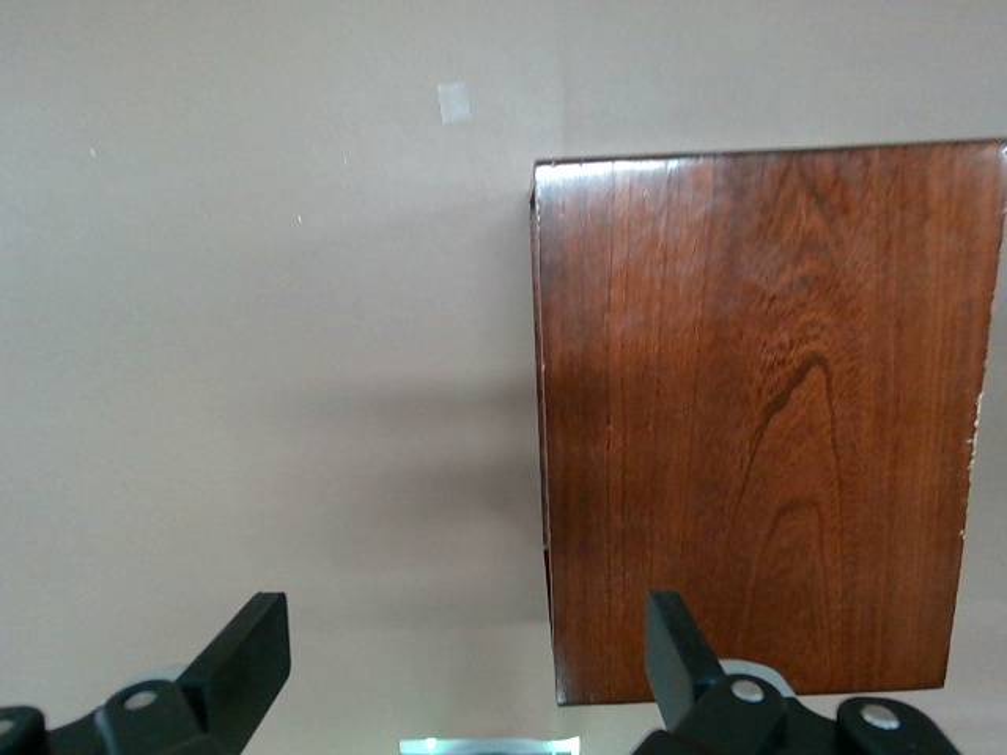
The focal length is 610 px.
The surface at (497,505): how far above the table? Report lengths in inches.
~0.0 in

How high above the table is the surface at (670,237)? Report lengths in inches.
~8.3 in

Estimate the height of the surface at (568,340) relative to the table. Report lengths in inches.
~8.3 in

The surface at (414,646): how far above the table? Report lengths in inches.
~0.0 in

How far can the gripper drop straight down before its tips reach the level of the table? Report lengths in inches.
~16.0 in

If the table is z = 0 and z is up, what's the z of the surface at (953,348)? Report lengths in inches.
~8.2 in

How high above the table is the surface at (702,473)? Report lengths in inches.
~8.2 in

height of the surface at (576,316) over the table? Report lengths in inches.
~8.3 in

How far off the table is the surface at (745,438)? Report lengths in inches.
~8.2 in

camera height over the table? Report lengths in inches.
~21.8 in

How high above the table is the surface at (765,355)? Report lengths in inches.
~8.2 in

